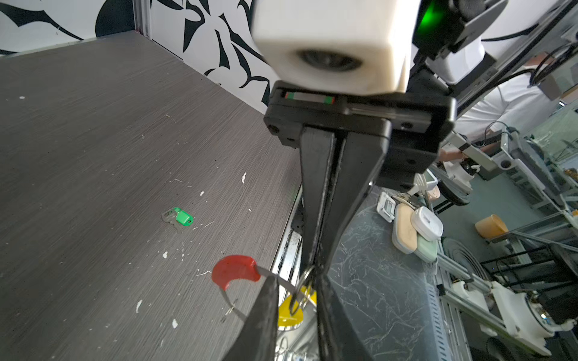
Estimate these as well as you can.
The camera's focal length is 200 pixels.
(1) Camera-wise, the point at x=315, y=316 or the point at x=178, y=136, which is closer?
Solution: point at x=315, y=316
(2) What distance is the point at x=145, y=148 from the camera at in cm? Round it.
Solution: 46
(3) hey which is further back, the point at x=355, y=276 or the point at x=462, y=45
Solution: point at x=355, y=276
(4) What's the camera depth reading for the point at x=205, y=282 in cm? Round it.
Solution: 37
(5) What is the depth value of the point at x=104, y=263 in cm? Round it.
Solution: 32
(6) If you measured straight from the point at x=315, y=316 to the point at x=462, y=45 with a ruler, what would you get in cm? Round it.
Solution: 45
